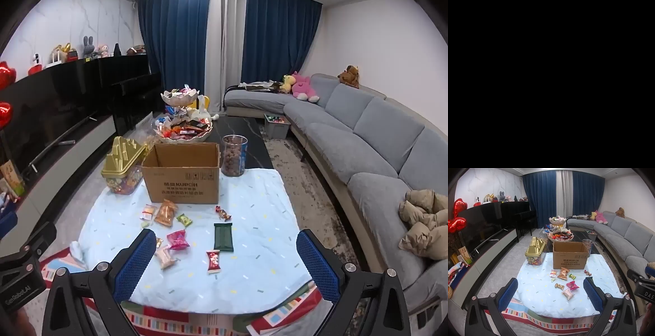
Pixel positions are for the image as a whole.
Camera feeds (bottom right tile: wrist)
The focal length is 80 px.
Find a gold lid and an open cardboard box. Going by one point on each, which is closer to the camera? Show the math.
Gold lid: pixel (535, 252), depth ≈ 56.3 cm
Open cardboard box: pixel (570, 258), depth ≈ 50.3 cm
Comparison: 50.3 < 56.3
Closer to the camera: open cardboard box
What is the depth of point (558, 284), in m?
0.451
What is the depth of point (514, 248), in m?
1.689
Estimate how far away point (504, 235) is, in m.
1.394
